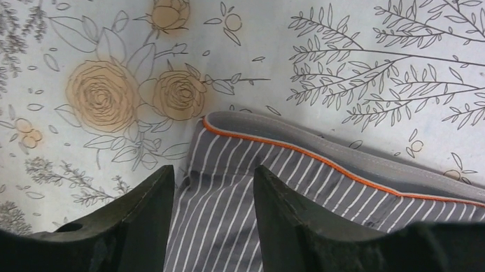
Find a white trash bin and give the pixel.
This photo doesn't show any white trash bin.
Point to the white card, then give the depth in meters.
I'd need a view that shows the white card, and this one doesn't.
how far is the orange-piped waistband at pixel (x=306, y=146) away from the gripper tips
About 0.050 m.
